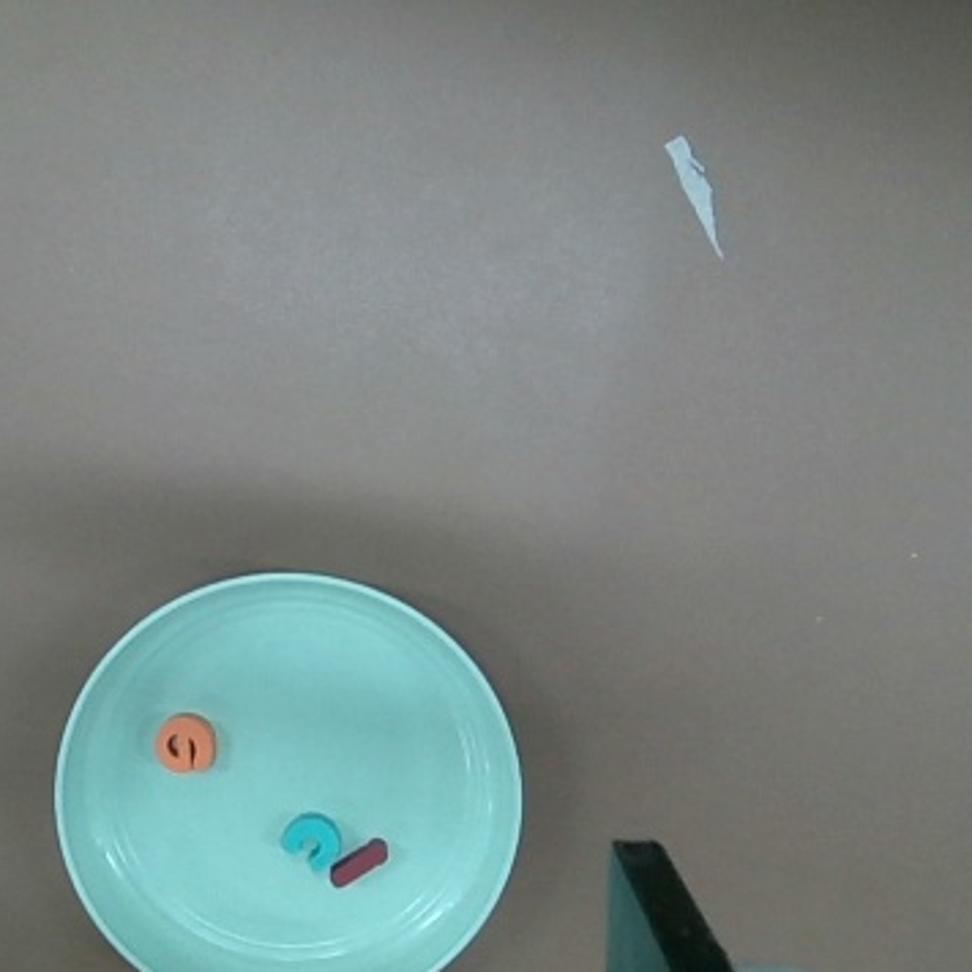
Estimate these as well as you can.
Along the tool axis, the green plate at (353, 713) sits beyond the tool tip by 11.6 inches.
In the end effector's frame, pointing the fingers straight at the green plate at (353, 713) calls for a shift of 0.2 inches to the right and 2.9 inches down.
